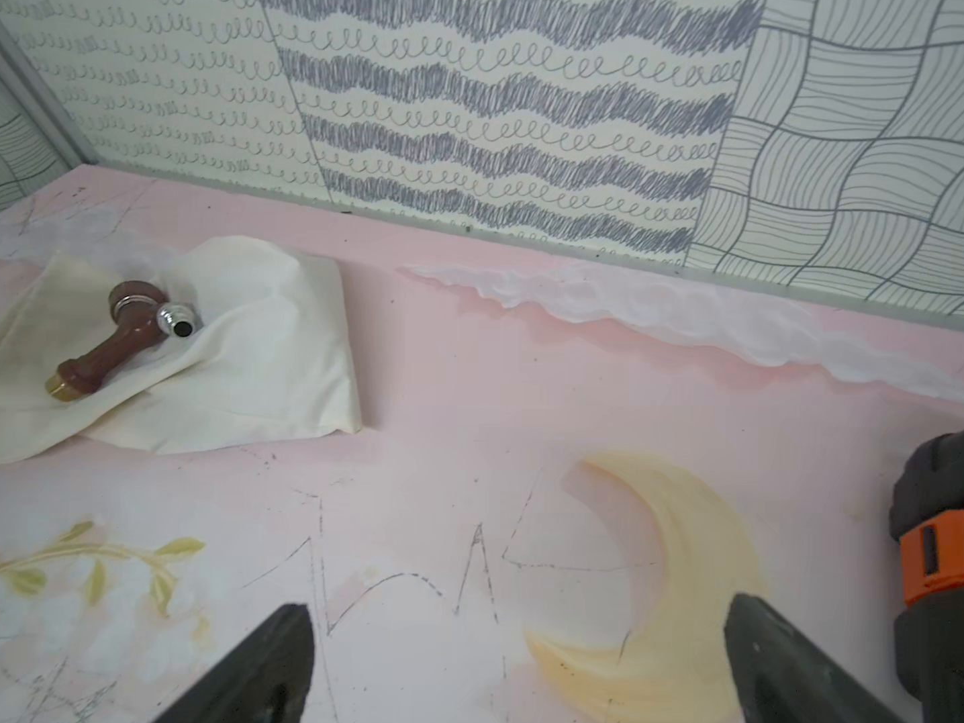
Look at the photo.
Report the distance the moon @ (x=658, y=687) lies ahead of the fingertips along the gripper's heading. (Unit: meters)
0.08 meters along the approach axis.

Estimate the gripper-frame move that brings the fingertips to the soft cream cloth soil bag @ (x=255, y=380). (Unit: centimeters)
It's 18 centimeters left, 6 centimeters down and 21 centimeters forward in the gripper's frame.

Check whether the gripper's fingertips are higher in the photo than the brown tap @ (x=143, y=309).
No.

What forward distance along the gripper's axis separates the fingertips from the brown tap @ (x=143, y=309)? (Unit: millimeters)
Looks like 293 millimeters.

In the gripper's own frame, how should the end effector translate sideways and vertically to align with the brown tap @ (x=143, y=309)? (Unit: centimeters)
The in-plane displacement from the gripper axis to the brown tap @ (x=143, y=309) amounts to 31 centimeters left and 4 centimeters down.

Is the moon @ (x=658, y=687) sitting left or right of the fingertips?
Right, that's it.

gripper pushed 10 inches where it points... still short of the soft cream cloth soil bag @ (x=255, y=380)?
no

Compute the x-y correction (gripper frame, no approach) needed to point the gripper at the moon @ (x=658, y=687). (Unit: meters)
The sideways and vertical offset from the gripper's axis to the moon @ (x=658, y=687) is 0.07 meters right and 0.16 meters down.

